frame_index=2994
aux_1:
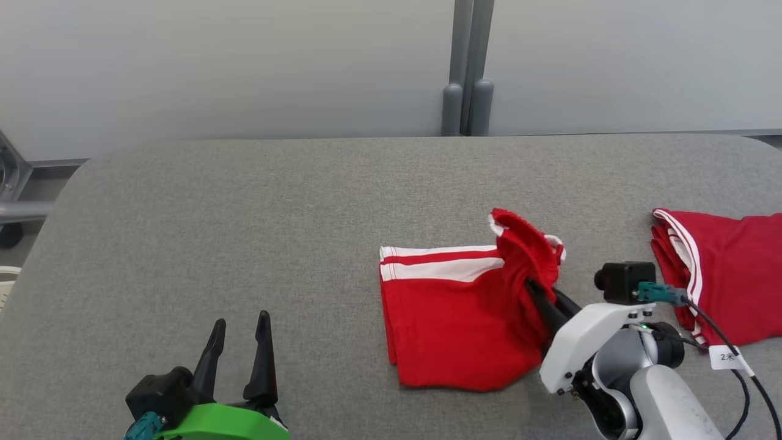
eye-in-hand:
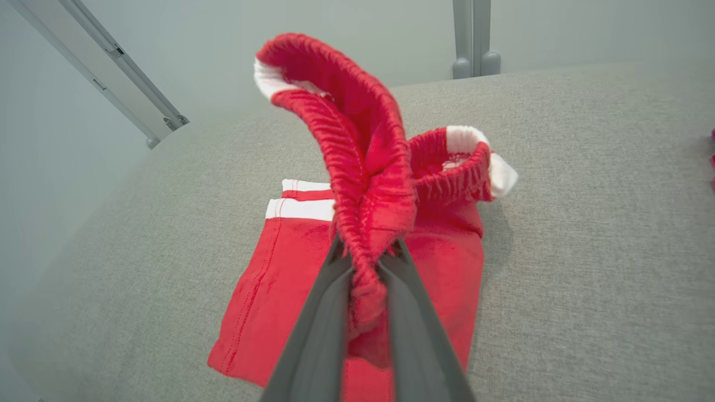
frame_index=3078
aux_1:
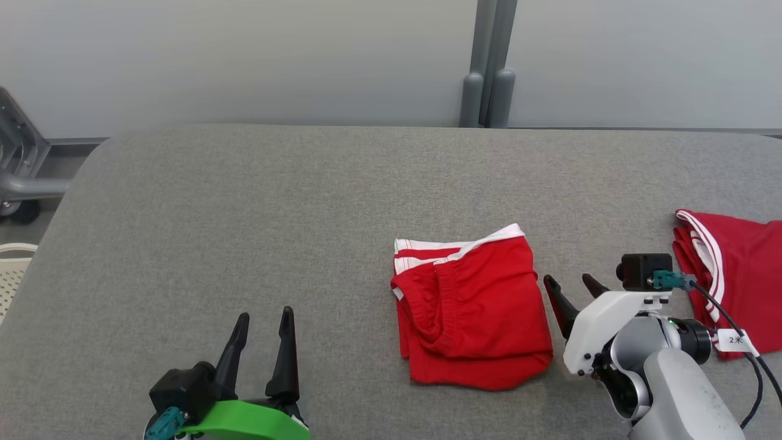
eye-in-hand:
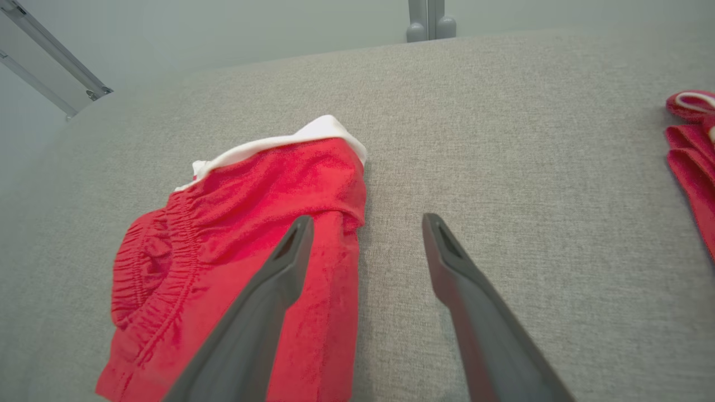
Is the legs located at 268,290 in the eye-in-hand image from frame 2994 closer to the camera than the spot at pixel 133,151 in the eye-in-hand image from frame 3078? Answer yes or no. Yes
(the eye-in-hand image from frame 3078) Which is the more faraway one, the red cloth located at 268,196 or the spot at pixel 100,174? spot at pixel 100,174
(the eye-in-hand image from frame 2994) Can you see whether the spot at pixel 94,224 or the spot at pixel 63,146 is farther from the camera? spot at pixel 63,146
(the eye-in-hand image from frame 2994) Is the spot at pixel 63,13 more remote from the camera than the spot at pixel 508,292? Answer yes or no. Yes
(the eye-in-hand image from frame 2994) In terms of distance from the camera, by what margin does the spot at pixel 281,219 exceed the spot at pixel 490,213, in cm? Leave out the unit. 5.5
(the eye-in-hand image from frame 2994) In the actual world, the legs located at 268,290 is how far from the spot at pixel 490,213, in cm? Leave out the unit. 18.3
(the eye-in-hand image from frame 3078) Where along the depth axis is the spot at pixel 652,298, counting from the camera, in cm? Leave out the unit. 12.5
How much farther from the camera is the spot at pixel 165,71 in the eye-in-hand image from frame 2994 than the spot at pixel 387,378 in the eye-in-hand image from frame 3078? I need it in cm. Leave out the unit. 69.3
